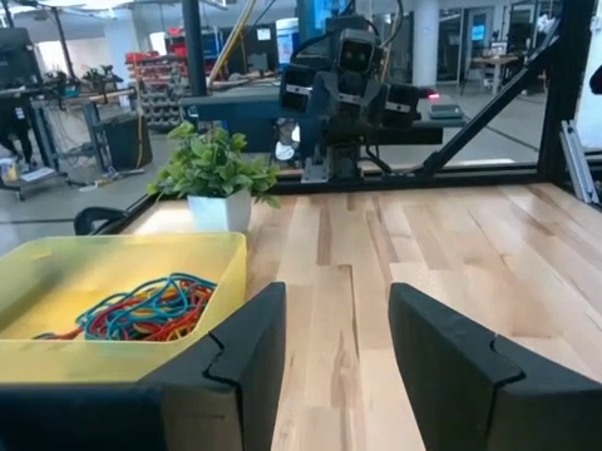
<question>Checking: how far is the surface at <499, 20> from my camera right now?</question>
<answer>2957mm.</answer>
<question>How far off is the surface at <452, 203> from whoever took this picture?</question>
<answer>462mm.</answer>
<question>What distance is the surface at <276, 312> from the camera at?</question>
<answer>86mm.</answer>
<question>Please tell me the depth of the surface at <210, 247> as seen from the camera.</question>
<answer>373mm.</answer>
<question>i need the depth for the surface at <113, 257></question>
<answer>390mm.</answer>
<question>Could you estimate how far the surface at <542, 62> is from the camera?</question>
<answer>567mm.</answer>
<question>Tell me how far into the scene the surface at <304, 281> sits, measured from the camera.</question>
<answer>352mm.</answer>
